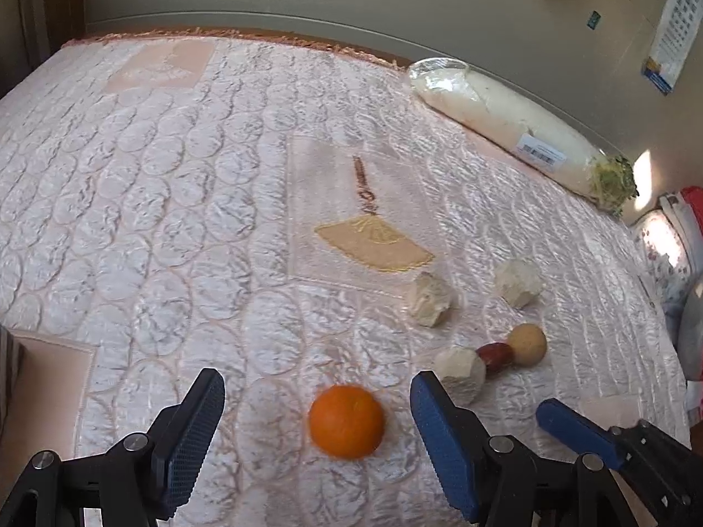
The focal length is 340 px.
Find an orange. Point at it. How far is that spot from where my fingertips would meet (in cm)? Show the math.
Where the fingertips would meet: pixel (314, 383), depth ≈ 13.1 cm
Orange: pixel (346, 428), depth ≈ 12.7 cm
Forward = object depth − fingertip depth = 12.7 − 13.1 = -0.4 cm
Right of the fingertips ≈ 1.3 cm
Down from the fingertips ≈ 1.8 cm
Straight-line distance = √(forward² + right² + down²) = √((-0.4)² + 1.3² + 1.8²) = 2.3 cm
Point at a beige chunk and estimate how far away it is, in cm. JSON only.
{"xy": [460, 378], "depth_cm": 14.4}
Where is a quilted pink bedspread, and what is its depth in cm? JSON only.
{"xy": [153, 182], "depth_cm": 19.3}
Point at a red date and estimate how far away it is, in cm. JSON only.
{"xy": [494, 356], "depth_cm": 16.5}
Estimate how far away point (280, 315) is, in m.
0.168
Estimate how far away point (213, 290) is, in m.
0.167
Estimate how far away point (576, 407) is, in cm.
17.6
